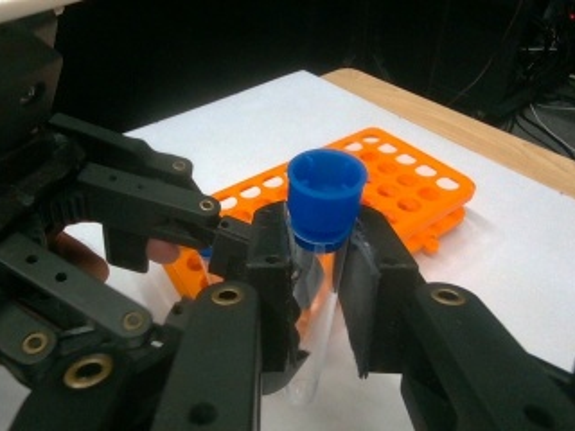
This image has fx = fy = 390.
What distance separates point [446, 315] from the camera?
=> 0.065 metres
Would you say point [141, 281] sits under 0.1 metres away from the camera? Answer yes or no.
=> no
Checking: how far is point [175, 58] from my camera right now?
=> 1.035 metres
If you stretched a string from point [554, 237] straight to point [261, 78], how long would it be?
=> 1.131 metres
